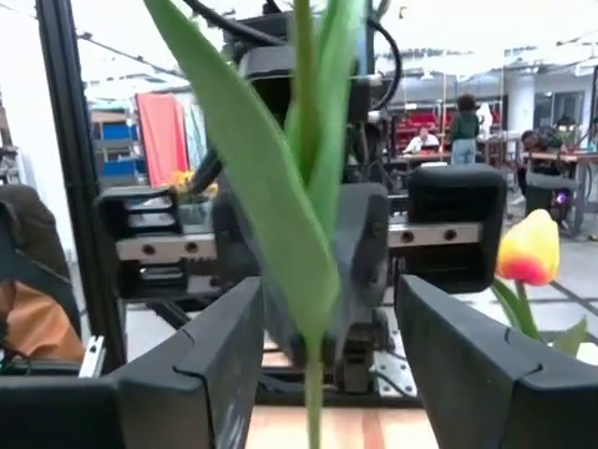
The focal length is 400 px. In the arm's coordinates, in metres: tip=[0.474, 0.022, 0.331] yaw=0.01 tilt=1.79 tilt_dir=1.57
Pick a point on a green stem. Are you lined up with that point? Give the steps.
Green stem: pixel (314, 369)
Where the gripper would land, going straight down: (333, 314)
Gap right in the picture ≈ -0.006 m
Gap up in the picture ≈ 0.007 m (as if seen from straight overhead; perspective puts the point's pixel below the landing spot)
Picture right, in the arm's axes = (cos(yaw), sin(yaw)) = (cos(0.01), sin(0.01)) = (1.000, 0.010)
Picture up, in the arm's axes = (-sin(yaw), cos(yaw)) = (-0.010, 1.000)
Move = gap right × picture right + gap up × picture up = -0.006 × (1.000, 0.010) + 0.007 × (-0.010, 1.000) = (-0.006, 0.007) m
Goal = tip + move = (0.474, 0.022) + (-0.006, 0.007) = (0.468, 0.029) m
Distance to move = √((-0.006)² + 0.007²) = 0.009 m
Lined up (within 0.02 m)? 0.009 < 0.02, so yes
